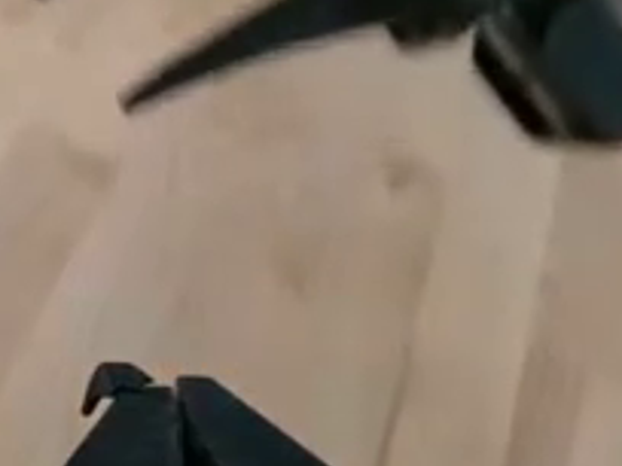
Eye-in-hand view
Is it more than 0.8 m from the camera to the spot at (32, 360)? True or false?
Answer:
false
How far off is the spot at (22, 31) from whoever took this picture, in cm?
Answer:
about 45.2 cm
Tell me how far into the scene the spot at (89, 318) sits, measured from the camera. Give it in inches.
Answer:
about 14.9 in
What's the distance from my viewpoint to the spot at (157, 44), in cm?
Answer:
about 47.6 cm
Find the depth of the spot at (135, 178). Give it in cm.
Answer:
about 42.6 cm
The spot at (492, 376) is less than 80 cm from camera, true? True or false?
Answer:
true
